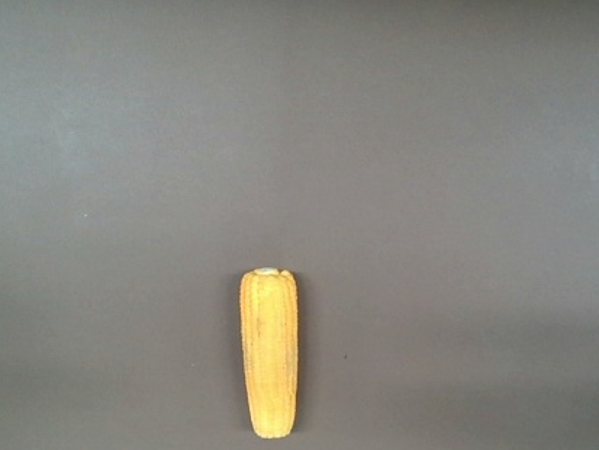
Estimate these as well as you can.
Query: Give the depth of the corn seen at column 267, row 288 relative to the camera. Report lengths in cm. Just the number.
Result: 49
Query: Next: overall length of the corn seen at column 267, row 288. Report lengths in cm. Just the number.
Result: 16
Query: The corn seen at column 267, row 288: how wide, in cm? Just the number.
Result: 5
